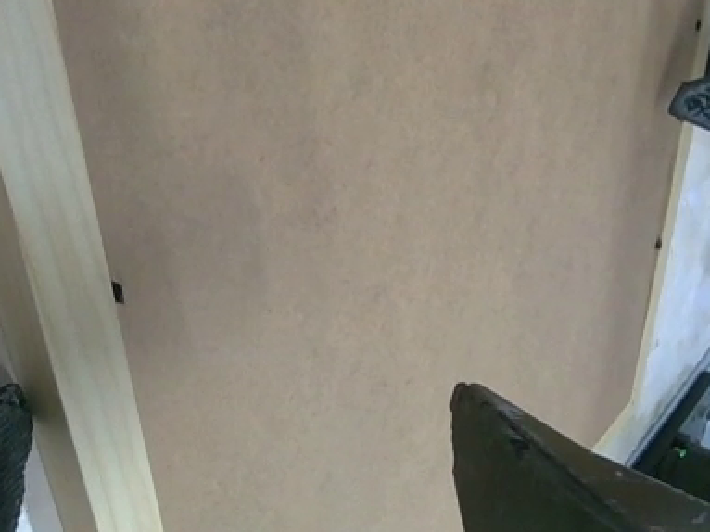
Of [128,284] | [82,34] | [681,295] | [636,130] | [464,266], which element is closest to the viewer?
[82,34]

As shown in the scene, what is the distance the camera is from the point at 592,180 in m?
0.33

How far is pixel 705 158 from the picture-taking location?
48.1cm

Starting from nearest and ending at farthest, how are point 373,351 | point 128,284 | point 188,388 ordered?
1. point 128,284
2. point 188,388
3. point 373,351

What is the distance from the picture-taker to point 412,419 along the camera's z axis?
0.861ft

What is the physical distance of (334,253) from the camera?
0.664 feet

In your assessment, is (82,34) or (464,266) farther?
(464,266)

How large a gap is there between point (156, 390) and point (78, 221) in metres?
0.05

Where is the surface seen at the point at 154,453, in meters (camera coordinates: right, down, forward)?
(-0.043, 0.040, 0.166)

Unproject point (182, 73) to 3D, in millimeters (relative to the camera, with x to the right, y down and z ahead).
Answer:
(-32, -36, 148)

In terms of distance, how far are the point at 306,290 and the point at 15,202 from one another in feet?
0.29

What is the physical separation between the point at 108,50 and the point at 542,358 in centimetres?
25.4

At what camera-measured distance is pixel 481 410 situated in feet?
0.44

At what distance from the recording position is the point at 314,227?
0.19m

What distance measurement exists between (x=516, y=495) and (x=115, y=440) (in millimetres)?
77

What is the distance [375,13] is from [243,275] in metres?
0.07

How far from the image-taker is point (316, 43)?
0.579 ft

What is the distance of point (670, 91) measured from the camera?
0.38 meters

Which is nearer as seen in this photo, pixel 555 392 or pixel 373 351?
pixel 373 351

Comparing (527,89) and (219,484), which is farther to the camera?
(527,89)

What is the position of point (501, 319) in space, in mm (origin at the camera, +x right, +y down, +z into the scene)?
(51, 20, 298)

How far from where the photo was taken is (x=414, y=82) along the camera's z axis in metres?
0.21

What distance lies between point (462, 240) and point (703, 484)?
0.41 metres
